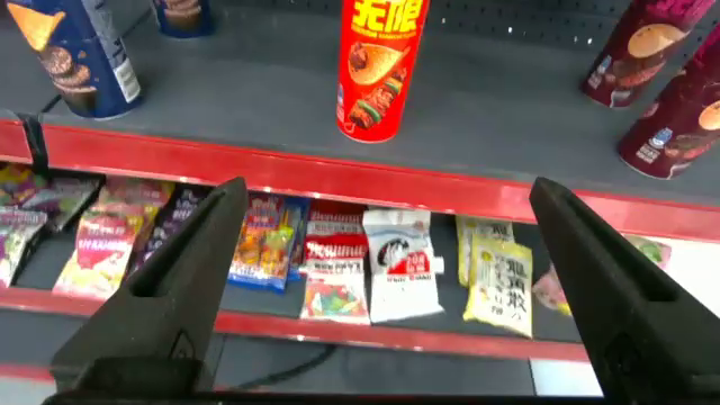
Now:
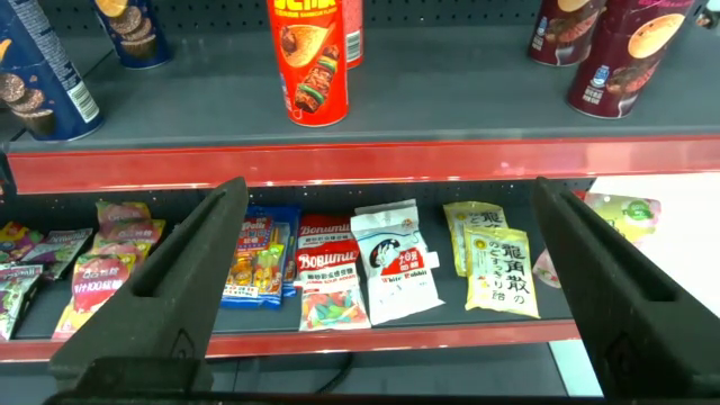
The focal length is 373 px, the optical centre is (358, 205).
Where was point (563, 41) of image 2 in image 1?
[622, 84]
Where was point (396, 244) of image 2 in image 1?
[405, 245]
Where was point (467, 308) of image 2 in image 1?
[465, 318]
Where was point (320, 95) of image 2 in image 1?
[377, 114]
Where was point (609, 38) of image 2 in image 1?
[681, 103]
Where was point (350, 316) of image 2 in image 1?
[351, 310]
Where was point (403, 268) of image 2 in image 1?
[409, 270]
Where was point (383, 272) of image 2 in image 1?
[389, 271]
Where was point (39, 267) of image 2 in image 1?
[44, 215]
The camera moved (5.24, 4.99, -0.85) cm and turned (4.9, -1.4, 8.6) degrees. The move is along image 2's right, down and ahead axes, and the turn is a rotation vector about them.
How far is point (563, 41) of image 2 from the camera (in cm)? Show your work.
Match in image 1: (622, 84)
Lens distortion: small
Corrected for the turn = (622, 84) rotated by (-4.9, 1.4, -8.6) degrees = (610, 79)
Parallax in x = 610 - 563 = 47 px
Pixels from centre = 610 - 358 = 252 px
Depth = (focal length * move right - pixels from centre * move ahead) / parallax = (373 * 5.24 - 252 * (-0.85)) / 47 = (1954.52 - (-214.2)) / 47 = 2168.72 / 47 = 46.1 cm
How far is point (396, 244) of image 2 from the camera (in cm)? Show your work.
Match in image 1: (405, 245)
Lens distortion: small
Corrected for the turn = (405, 245) rotated by (-4.9, 1.4, -8.6) degrees = (423, 269)
Parallax in x = 423 - 396 = 27 px
Pixels from centre = 423 - 358 = 65 px
Depth = (focal length * move right - pixels from centre * move ahead) / parallax = (373 * 5.24 - 65 * (-0.85)) / 27 = (1954.52 - (-55.25)) / 27 = 2009.77 / 27 = 74.4 cm
